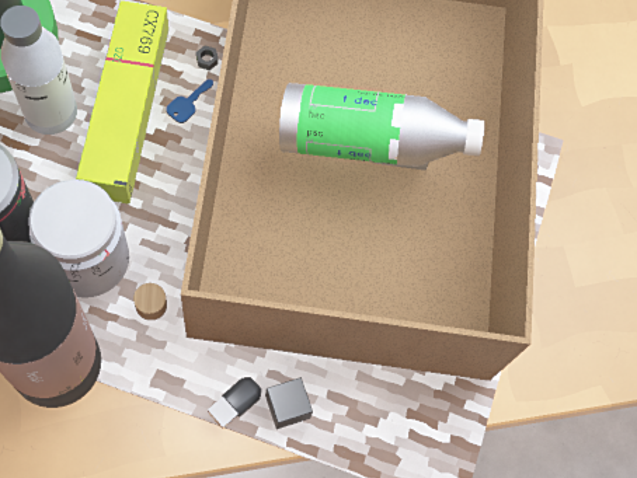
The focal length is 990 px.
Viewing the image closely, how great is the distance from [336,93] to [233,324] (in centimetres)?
21.1

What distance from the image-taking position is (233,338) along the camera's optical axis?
81.7 centimetres

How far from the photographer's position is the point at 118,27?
891 millimetres

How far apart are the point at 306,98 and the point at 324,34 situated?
0.512ft

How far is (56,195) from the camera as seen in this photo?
0.764 m

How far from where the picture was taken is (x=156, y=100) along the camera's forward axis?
0.911 metres

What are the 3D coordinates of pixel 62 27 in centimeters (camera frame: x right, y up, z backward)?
(-24.5, 20.3, -93.0)

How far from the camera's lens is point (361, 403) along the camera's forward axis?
826mm

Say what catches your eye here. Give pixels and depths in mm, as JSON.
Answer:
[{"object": "jar", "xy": [82, 234], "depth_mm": 755}, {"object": "bottle", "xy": [37, 72], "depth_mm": 792}, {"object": "block", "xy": [288, 403], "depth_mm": 791}]

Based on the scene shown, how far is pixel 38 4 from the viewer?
89.7 cm

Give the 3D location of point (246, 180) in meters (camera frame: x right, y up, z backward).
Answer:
(-0.065, 0.053, -0.887)

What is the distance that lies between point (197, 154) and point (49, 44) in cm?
17.1

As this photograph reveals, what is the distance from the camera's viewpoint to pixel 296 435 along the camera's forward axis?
2.664 ft

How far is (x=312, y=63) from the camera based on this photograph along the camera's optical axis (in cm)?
93.6

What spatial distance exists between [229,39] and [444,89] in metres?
0.236
